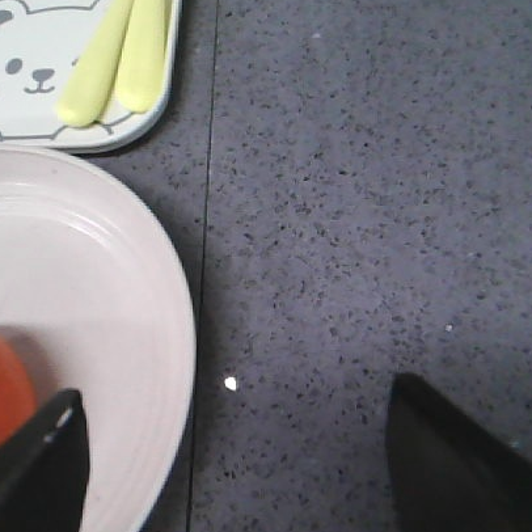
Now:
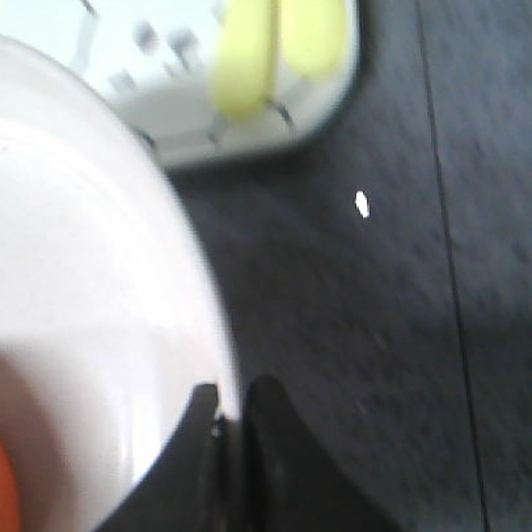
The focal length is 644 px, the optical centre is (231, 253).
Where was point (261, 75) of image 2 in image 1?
[96, 104]
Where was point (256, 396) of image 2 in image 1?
on the gripper
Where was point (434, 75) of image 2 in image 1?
[215, 125]
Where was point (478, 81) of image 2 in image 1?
[241, 133]
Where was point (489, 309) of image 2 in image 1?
[223, 269]
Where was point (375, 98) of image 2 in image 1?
[175, 132]
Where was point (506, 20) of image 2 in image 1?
[263, 101]
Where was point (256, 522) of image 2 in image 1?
on the gripper
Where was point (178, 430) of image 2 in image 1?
on the gripper
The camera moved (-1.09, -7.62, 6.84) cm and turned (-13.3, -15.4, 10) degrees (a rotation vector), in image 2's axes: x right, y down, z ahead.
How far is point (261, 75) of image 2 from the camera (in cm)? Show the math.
Same point in image 1: (96, 104)
Lens distortion: small
Corrected for the turn = (96, 104) rotated by (13.3, 15.4, -10) degrees = (229, -47)
Shift in y = -47 - 75 = -122 px
Pixels from centre = -47 - 253 = -300 px
Depth = (focal length * move down - pixels from centre * move ahead) / shift = (644 * (-7.62) - (-300) * 6.84) / (-122) = (-4907.28 - (-2052)) / (-122) = -2855.28 / (-122) = 23.4 cm
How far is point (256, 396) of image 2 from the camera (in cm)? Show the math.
Same point in image 1: it moves with the camera, so can't triangulate
Estimated depth ≈ 10.5 cm
